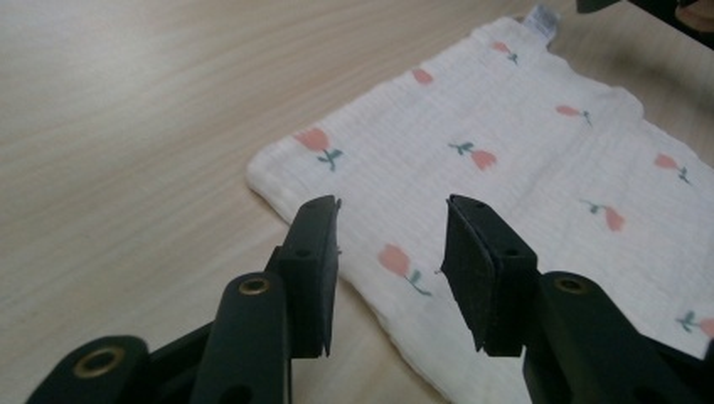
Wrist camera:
[request] delta depth the surface at column 598, row 152 vs the surface at column 170, row 152 in centimetres?
[reply] 8.4
[request] Which is closer: the surface at column 435, row 47, the cloth located at column 521, row 143?
[reply] cloth located at column 521, row 143
[request] What is the distance between the surface at column 170, row 152 and the cloth located at column 521, row 143, measured point to point in centimetres?
[reply] 20.5
[request] Is it the surface at column 640, row 74 or the surface at column 479, row 290 that's closer to the camera?
[reply] surface at column 479, row 290
[request] I need to know: is the surface at column 586, row 169 over 30 centimeters from the camera? Write 1 for yes and 0 for no.
[reply] 0
[request] Estimate the real-world distance between the surface at column 435, row 47 and the surface at column 640, row 74. Answer in centimetres.
[reply] 21.5
